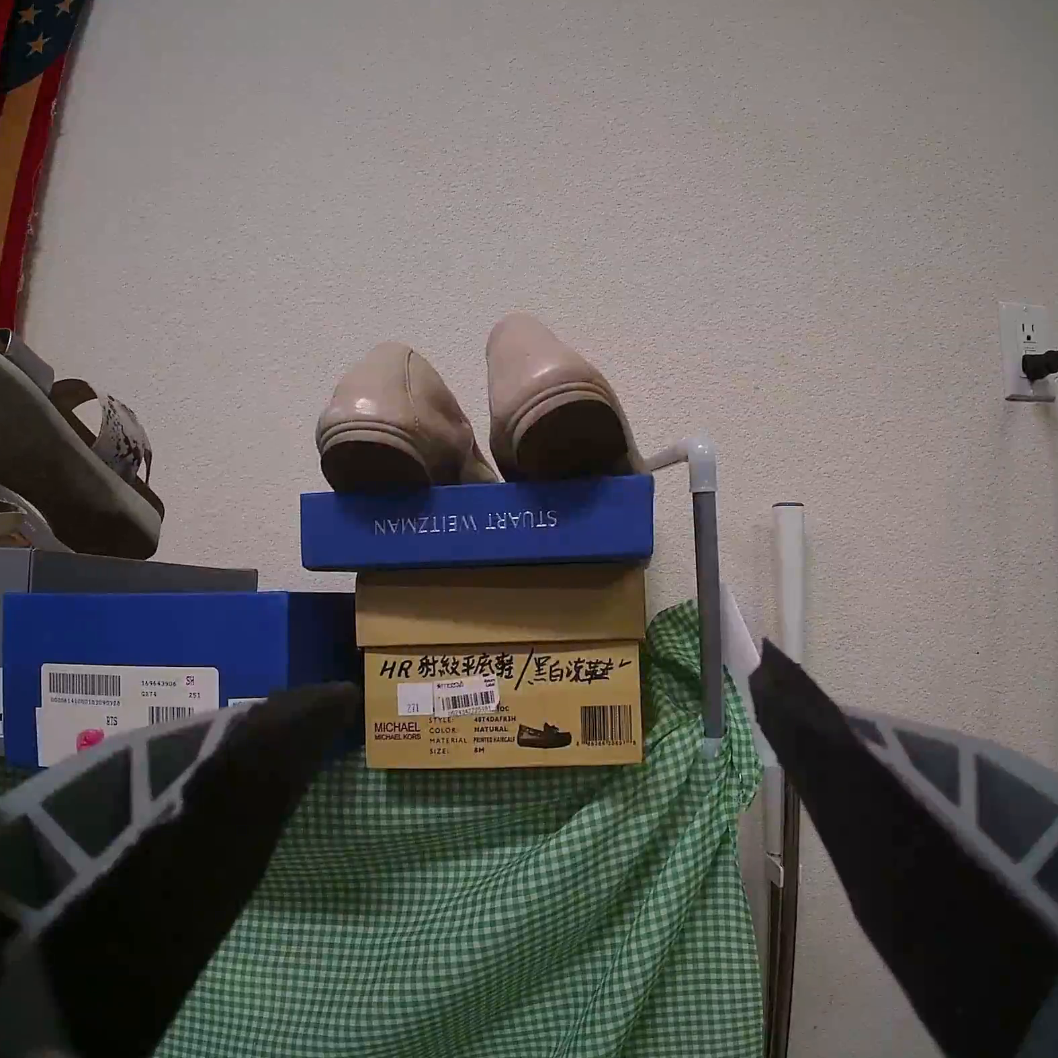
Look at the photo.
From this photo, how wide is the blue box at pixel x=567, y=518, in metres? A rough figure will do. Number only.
0.04

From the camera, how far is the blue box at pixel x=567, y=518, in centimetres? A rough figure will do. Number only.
29

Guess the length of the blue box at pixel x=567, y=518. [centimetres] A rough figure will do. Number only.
17

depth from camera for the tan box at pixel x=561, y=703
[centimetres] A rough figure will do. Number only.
32

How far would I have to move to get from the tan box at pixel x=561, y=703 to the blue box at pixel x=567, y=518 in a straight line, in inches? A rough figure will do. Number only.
4

